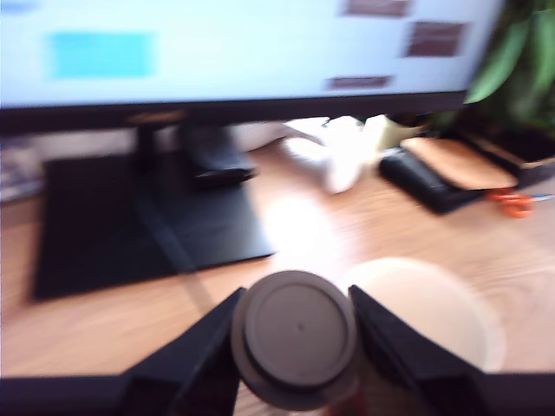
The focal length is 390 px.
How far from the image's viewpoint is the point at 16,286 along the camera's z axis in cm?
29.7

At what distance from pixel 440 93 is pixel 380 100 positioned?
63mm

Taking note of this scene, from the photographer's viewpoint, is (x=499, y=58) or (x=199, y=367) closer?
(x=199, y=367)

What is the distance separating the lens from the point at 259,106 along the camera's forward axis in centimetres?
29.5

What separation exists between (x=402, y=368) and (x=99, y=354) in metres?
0.24

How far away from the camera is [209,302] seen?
307 mm

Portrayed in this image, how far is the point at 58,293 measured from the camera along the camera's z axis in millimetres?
291

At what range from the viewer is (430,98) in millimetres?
348

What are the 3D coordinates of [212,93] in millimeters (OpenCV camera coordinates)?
(-48, -80, 276)

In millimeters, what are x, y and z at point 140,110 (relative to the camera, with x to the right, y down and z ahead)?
(-95, -65, 266)

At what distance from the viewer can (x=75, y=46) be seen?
0.23 m

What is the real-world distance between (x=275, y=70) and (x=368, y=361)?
22.6 cm

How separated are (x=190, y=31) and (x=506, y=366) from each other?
12.58 inches

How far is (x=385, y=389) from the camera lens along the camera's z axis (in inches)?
3.61

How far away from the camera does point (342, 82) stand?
306mm

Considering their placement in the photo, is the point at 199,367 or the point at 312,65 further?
the point at 312,65

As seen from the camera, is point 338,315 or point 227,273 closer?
point 338,315
